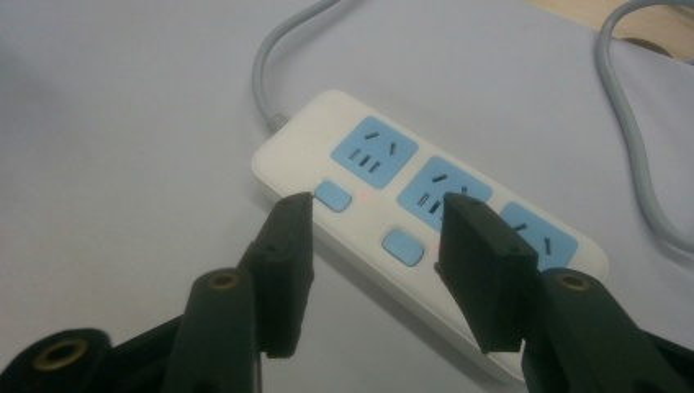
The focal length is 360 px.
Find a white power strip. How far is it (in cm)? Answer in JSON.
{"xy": [342, 154], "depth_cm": 18.5}
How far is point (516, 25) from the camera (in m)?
0.263
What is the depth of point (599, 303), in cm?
6.1
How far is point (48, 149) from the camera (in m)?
0.236
